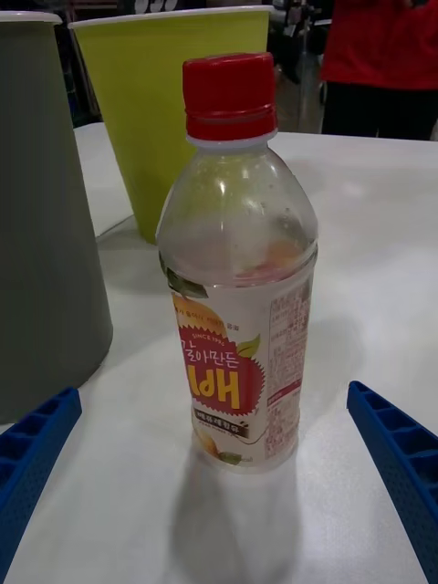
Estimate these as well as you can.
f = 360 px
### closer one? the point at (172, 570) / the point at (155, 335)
point at (172, 570)

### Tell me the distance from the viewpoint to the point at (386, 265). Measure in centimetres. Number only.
38.2

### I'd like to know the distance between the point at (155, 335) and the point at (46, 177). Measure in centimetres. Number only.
16.2

